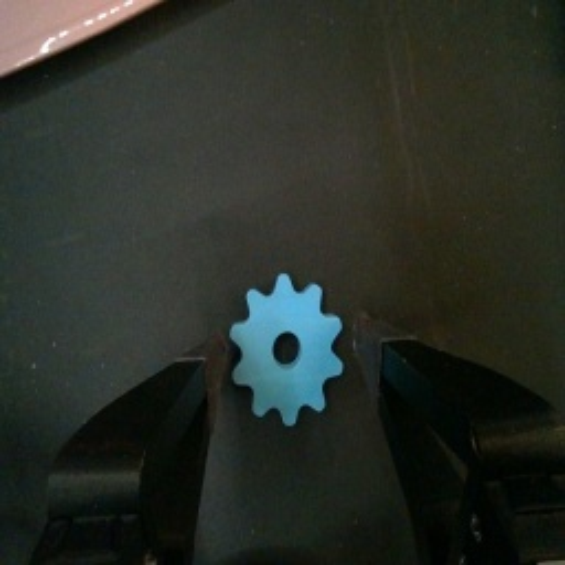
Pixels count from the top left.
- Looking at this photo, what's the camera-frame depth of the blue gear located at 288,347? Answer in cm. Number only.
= 15.1
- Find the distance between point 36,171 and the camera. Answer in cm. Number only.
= 14.6
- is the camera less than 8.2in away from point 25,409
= Yes.
